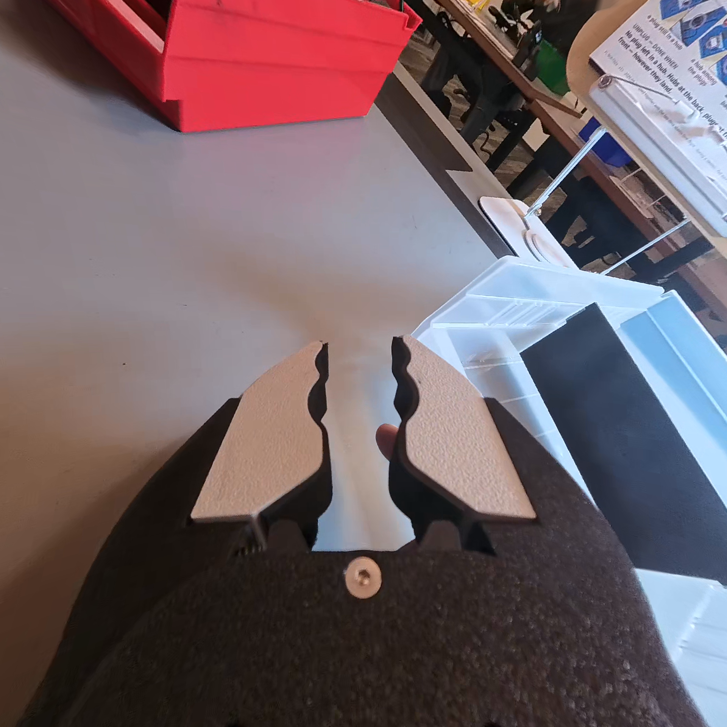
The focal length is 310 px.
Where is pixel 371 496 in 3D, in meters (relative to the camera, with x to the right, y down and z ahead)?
(0.005, 0.075, 0.173)

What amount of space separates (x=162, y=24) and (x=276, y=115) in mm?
127

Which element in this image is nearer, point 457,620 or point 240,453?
point 457,620

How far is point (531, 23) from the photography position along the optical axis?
1.599 metres

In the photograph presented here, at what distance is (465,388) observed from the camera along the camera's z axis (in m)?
0.097

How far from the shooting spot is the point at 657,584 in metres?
0.206

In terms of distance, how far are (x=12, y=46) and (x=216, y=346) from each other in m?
0.247

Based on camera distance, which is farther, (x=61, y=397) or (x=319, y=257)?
(x=319, y=257)

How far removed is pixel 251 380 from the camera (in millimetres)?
172

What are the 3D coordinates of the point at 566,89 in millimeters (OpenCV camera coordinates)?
(1072, -1448, 1612)

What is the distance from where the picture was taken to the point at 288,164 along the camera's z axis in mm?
278

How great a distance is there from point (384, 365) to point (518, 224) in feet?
1.303

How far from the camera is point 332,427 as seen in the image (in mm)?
181

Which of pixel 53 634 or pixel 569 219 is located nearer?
pixel 53 634

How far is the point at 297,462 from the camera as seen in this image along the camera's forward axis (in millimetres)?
73

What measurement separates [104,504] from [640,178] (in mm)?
2116

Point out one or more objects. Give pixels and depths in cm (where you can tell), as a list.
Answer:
- red bin [275,67]: 24.3 cm
- grey tabletop [197,255]: 19.1 cm
- clear plastic bin [551,299]
- printed sheet [676,59]: 30.5 cm
- white stand [523,228]: 47.2 cm
- black divider [629,452]: 22.6 cm

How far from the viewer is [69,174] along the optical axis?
0.177m
